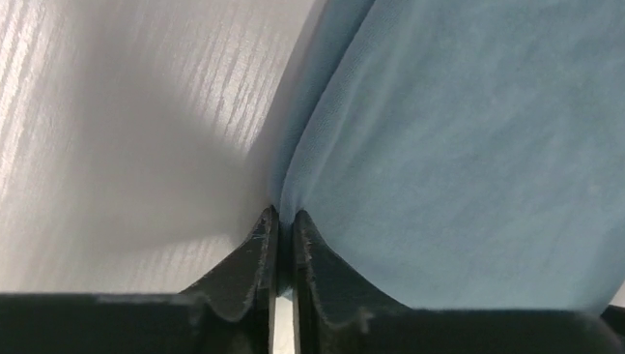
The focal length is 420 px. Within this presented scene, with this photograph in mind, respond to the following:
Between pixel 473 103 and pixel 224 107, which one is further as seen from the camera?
pixel 473 103

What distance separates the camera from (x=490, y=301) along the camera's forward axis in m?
0.209

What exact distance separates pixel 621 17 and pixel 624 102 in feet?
0.135

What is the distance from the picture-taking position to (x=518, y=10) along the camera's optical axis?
0.528ft

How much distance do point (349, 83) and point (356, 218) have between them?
50mm

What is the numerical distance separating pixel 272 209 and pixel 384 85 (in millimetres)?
57

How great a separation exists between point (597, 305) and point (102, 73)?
292 mm

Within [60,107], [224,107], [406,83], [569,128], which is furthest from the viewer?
[569,128]

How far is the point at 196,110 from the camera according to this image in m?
0.123

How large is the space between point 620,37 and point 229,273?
0.203 m

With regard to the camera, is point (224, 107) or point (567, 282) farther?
point (567, 282)

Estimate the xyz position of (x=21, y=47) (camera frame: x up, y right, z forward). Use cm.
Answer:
(3.2, -7.1, 9.7)

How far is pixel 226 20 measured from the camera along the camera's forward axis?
4.60 inches

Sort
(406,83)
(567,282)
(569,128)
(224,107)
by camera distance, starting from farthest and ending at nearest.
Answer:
(567,282) → (569,128) → (406,83) → (224,107)

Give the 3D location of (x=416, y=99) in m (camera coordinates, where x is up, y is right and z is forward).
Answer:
(0.028, 0.037, 0.152)

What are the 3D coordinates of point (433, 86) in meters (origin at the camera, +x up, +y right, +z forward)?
(0.033, 0.044, 0.154)

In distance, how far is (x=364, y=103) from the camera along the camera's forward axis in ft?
0.467

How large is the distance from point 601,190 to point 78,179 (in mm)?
239

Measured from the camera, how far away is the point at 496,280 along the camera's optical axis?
0.675 feet

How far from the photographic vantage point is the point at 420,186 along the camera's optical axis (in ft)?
0.544

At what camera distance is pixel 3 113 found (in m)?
0.100

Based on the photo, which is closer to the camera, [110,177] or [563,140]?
[110,177]

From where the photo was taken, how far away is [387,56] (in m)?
0.141
